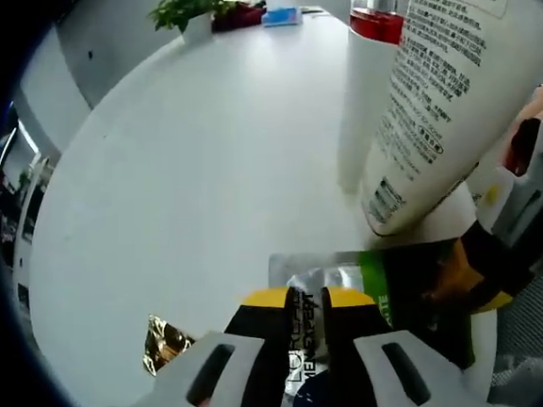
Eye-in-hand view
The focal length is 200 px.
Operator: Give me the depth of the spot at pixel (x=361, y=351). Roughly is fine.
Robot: 2 in
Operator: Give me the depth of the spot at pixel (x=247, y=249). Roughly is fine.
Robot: 6 in
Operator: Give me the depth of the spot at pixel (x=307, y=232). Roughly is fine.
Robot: 6 in
